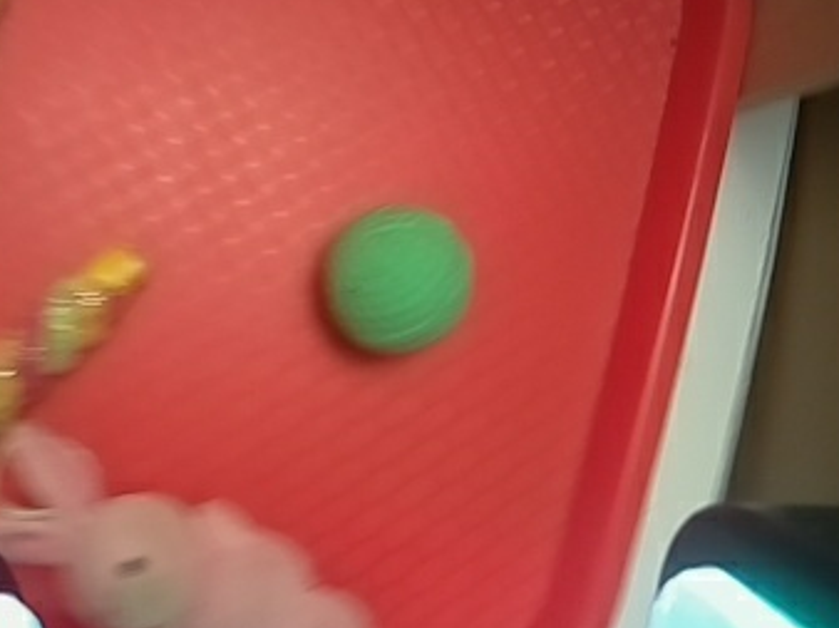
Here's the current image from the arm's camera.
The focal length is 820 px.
(1) To bring the tray @ <269, 35> to the ball, is the motion to the right or to the left in the image?
Solution: right
(2) Is the ball too wide relative to a 3in gripper opening?
Solution: No
(3) To reach the ball in this image, which way should the tray @ <269, 35> go vertically?
Solution: down
